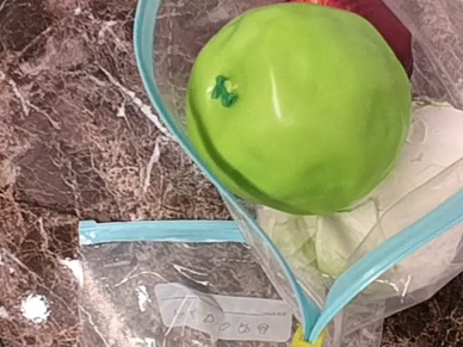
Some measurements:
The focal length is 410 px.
- greater camera distance (the green apple seen at (301, 91), the blue strip seen at (128, 231)): the blue strip
- estimated width of the green apple seen at (301, 91): 7 centimetres
